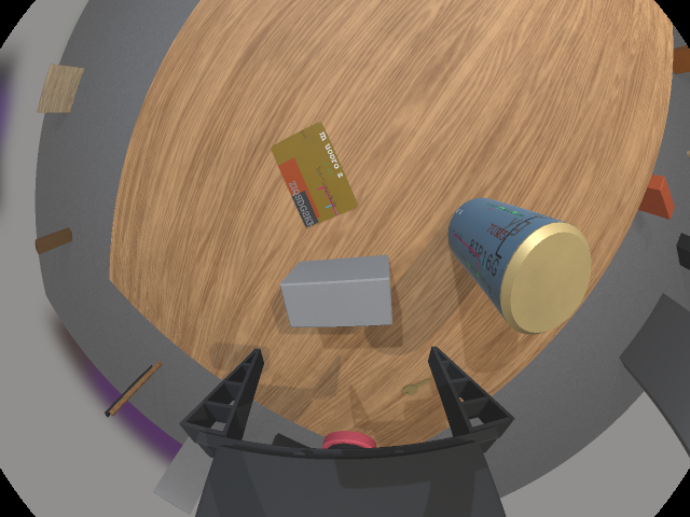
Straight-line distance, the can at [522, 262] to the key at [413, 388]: 24.3 centimeters.
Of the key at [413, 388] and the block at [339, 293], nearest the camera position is the block.
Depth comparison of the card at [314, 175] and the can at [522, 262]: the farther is the card.
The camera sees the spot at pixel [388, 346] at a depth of 26.6 centimeters.
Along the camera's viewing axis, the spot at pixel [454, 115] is 18.2 centimeters out.
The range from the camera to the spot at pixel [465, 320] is 24.4 centimeters.
